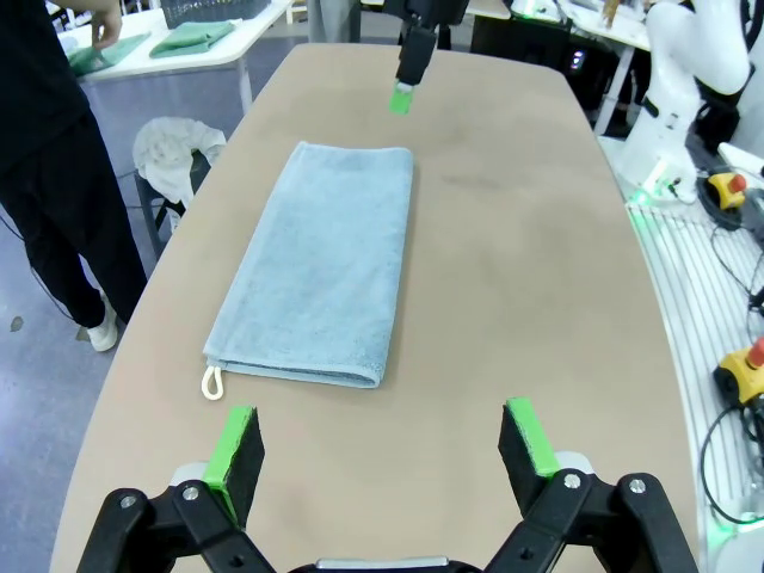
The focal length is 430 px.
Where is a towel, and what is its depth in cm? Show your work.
Pixel: (318, 279)
Edge pixels: (240, 265), (399, 286)
Span in the image = √((399 − 240)² + (286 − 265)²) = 160 px
Actual span ≈ 17.8 cm
Depth = focal length × actual span ÷ span in the image = 430 × 17.8 ÷ 160 = 47.8 cm
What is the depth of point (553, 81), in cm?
79.0
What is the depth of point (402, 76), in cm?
42.2
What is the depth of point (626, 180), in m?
0.80
